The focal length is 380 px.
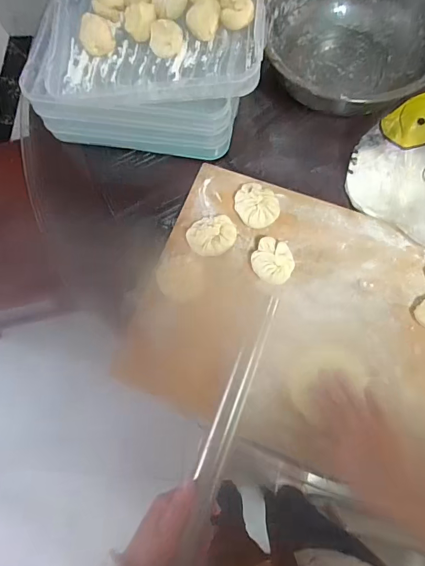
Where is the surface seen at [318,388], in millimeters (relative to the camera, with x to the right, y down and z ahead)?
(137, 136, 499)

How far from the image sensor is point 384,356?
509mm

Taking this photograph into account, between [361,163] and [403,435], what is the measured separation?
0.375m

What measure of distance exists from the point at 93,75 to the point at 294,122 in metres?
0.324

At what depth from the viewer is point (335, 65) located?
651 millimetres

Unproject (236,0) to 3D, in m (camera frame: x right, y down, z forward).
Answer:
(0.032, -0.384, 0.510)

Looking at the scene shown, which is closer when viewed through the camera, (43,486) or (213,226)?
(213,226)

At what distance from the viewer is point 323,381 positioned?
1.643 feet

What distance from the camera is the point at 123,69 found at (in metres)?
0.553

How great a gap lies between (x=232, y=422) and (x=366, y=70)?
0.609 metres

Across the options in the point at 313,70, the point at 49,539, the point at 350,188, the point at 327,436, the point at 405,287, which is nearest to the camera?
the point at 327,436

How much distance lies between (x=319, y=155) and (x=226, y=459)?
469 millimetres

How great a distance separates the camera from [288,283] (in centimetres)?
53.9

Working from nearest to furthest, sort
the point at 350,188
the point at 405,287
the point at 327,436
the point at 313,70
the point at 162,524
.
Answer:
the point at 162,524 → the point at 327,436 → the point at 405,287 → the point at 350,188 → the point at 313,70

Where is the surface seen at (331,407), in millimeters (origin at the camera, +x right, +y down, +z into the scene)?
(151, 157, 490)

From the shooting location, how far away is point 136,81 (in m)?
0.544

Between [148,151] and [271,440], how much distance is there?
0.467 m

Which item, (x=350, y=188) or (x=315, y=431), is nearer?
(x=315, y=431)

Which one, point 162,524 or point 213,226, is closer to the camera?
point 162,524

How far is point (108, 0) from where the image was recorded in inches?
21.41

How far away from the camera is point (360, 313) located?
0.523 m

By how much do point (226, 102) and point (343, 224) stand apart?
0.241 meters

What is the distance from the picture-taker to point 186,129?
567mm
